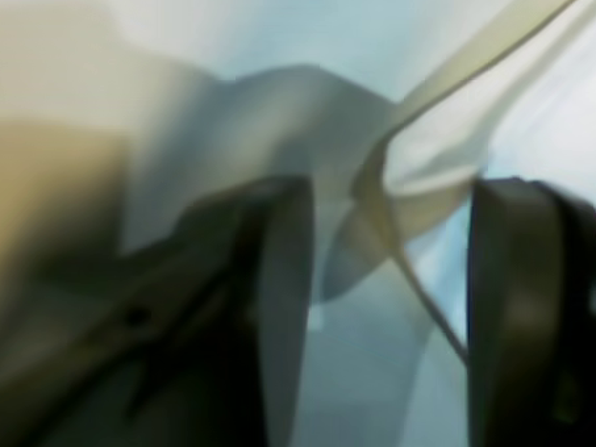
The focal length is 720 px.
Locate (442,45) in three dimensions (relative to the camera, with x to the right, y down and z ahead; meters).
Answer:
(0.026, -0.032, 0.126)

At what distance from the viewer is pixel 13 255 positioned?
0.121 metres

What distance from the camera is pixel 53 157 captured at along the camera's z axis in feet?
0.380

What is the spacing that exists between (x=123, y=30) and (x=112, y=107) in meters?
0.012

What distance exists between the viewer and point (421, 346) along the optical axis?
0.155 metres

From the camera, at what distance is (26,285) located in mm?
124

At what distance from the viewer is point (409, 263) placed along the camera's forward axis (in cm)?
14.4

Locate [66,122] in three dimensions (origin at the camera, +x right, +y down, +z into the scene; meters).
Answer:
(-0.034, -0.015, 0.114)

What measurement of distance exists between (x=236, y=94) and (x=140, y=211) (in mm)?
25

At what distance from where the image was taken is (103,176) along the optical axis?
0.391 ft

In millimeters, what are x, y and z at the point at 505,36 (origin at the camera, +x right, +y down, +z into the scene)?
(39, -35, 129)

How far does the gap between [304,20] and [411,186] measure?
38 mm

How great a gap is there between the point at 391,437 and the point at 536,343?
86mm

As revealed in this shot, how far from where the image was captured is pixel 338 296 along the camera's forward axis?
142 mm

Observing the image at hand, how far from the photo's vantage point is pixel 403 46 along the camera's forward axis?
124 mm

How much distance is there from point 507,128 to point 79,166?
0.255ft

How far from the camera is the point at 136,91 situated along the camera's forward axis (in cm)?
11.5

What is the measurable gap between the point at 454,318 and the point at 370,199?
37 millimetres
